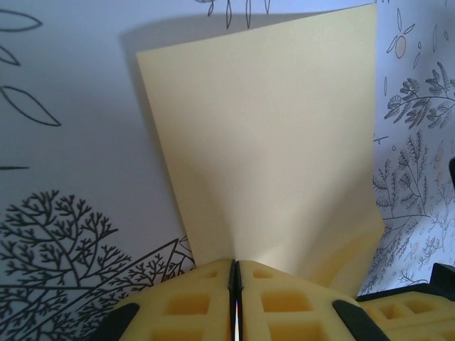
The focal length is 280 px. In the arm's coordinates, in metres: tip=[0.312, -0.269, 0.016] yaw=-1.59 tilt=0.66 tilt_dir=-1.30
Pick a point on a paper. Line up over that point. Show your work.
Paper: at (270, 136)
Where the gripper would land: (232, 269)
Gap right in the picture ≈ 0.015 m
Gap up in the picture ≈ 0.045 m
Picture right, in the arm's axes = (cos(yaw), sin(yaw)) = (cos(-1.59), sin(-1.59)) = (-0.019, -1.000)
Picture up, in the arm's axes = (-sin(yaw), cos(yaw)) = (1.000, -0.019)
Move = gap right × picture right + gap up × picture up = 0.015 × (-0.019, -1.000) + 0.045 × (1.000, -0.019) = (0.045, -0.016) m
Target = tip + move = (0.312, -0.269) + (0.045, -0.016) = (0.357, -0.285) m
Length of the move = √(0.045² + (-0.016)²) = 0.048 m
Lined up already (within 0.02 m)? 0.048 ≥ 0.02, so no
